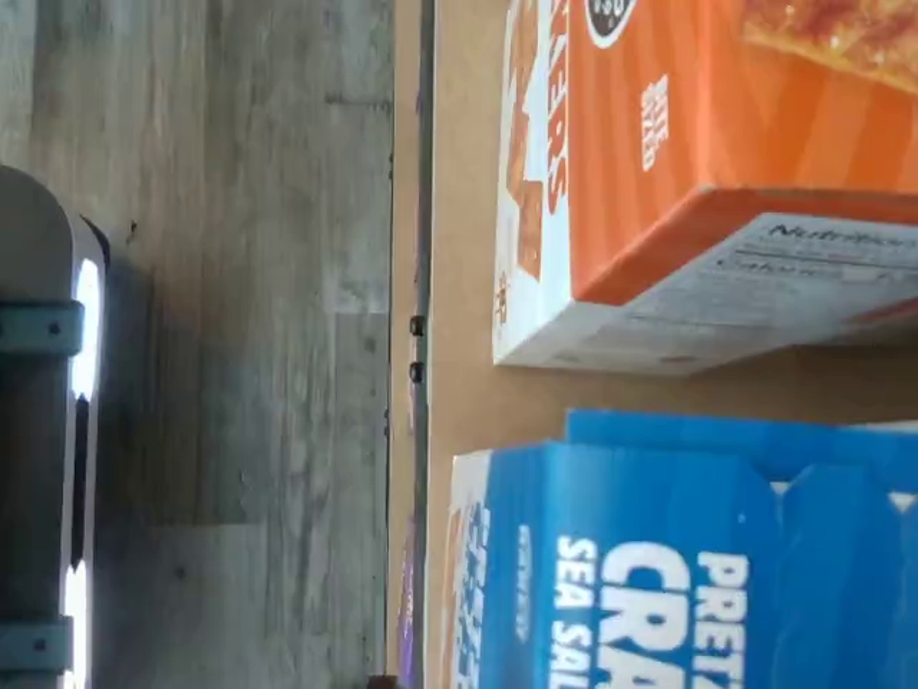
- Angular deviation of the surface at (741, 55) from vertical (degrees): 79
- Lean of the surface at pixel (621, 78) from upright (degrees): 5
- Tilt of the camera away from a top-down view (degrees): 8
